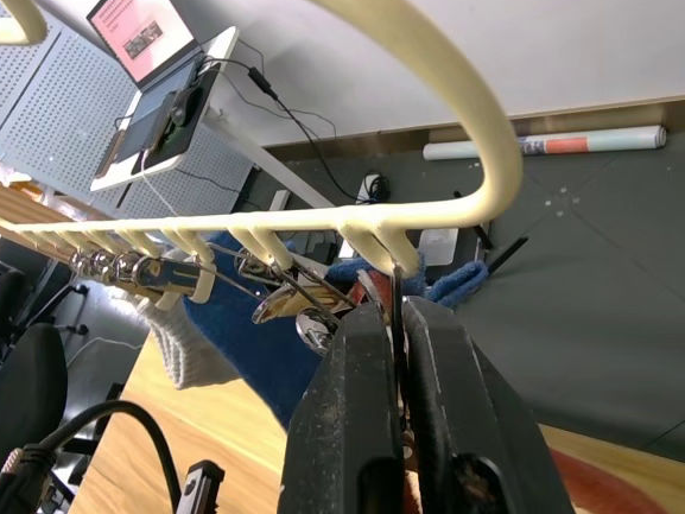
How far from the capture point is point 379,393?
0.215ft

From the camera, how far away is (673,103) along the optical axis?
0.91 meters

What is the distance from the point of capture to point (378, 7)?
0.07 m

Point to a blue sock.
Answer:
(252, 356)

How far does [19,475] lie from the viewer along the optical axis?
0.522 feet

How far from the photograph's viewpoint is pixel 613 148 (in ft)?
3.30

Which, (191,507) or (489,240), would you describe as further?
(489,240)

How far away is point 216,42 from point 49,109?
0.72m

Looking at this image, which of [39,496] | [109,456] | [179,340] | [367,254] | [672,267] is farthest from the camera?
[672,267]

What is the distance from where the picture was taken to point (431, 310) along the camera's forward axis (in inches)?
3.35

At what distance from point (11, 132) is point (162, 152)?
727 mm

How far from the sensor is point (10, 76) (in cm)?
141.3

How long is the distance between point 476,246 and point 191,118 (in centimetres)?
69.3

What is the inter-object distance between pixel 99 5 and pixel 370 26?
58.84 inches

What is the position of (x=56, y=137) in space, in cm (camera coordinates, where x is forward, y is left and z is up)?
(150.2, 92.6, 38.8)

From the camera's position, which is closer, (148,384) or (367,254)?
(367,254)

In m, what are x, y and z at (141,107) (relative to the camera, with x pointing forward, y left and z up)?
(1.320, 0.570, 0.424)

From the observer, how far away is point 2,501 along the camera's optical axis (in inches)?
6.01
